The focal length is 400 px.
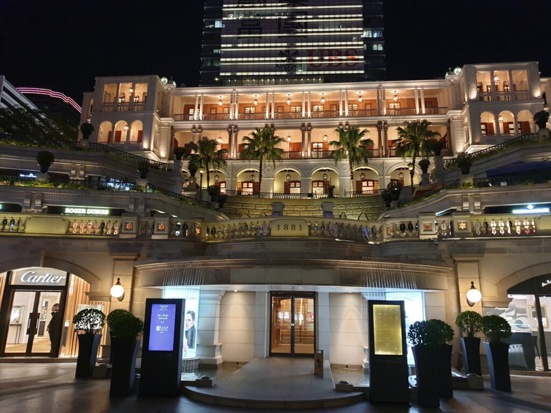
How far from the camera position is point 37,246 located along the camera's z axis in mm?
17516

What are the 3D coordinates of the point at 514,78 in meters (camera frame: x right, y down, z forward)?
(36.29, -19.48, 61.31)

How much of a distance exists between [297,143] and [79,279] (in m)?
53.2

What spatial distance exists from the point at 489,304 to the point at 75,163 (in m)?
35.1

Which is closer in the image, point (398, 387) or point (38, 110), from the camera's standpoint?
point (398, 387)

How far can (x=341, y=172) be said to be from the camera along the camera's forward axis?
2386 inches

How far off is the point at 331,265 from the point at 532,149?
27.1 metres

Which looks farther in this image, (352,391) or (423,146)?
(423,146)

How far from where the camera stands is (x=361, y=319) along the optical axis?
15.7 meters

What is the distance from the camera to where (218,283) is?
45.9 ft

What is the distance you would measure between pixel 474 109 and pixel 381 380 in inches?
2248

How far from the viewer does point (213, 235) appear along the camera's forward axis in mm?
18375

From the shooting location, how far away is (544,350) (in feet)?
50.5

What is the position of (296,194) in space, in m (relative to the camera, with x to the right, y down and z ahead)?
(2.61, -1.42, 49.34)

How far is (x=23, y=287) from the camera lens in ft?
58.4

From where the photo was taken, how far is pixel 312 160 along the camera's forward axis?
6137cm

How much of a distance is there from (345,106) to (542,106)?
91.2 ft

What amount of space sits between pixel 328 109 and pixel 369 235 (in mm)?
55093

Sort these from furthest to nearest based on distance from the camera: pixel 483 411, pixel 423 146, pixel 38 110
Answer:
pixel 38 110, pixel 423 146, pixel 483 411

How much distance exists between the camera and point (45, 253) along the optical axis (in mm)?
17485

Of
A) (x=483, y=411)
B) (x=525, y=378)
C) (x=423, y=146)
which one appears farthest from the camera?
(x=423, y=146)

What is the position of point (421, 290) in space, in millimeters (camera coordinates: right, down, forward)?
(5524, 3183, 15211)
